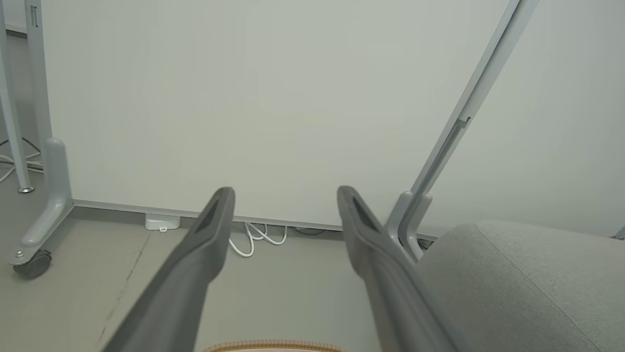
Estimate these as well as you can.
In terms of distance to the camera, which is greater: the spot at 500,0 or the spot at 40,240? spot at 500,0
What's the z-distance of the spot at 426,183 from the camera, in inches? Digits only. 35.3
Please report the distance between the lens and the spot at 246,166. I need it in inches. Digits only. 28.3
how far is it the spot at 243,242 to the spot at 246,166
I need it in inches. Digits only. 9.8
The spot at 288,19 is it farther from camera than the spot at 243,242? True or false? false
